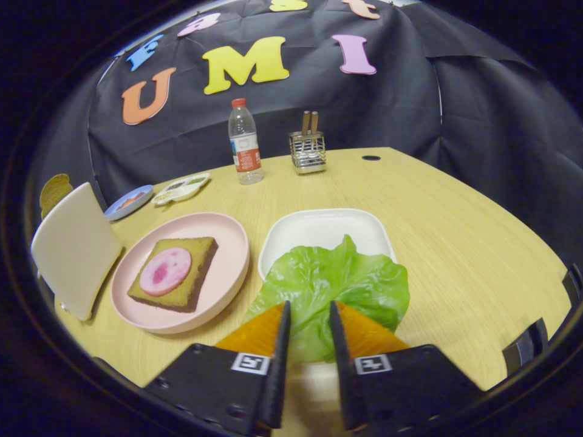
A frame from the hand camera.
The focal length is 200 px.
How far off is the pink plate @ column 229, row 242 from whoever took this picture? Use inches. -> 9.6 inches
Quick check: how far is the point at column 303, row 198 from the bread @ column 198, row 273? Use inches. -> 9.4 inches
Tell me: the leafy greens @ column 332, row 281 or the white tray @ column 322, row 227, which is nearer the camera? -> The leafy greens
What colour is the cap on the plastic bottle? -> The bottle's cap is red.
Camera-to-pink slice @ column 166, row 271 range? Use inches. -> 7.2 inches
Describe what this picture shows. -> A gripper is over a wooden table with a lettuce leaf, a white tray, a plate holding bread with a round slice on top, and a bottle, in front of a dark cloth with colourful letters.
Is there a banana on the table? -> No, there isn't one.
